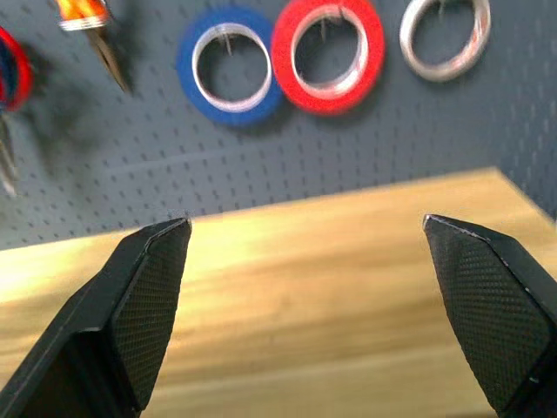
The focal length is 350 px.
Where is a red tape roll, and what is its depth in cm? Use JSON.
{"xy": [362, 19], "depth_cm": 33.1}
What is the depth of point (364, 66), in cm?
36.5
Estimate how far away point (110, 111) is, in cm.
39.8
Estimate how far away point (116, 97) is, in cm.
38.7
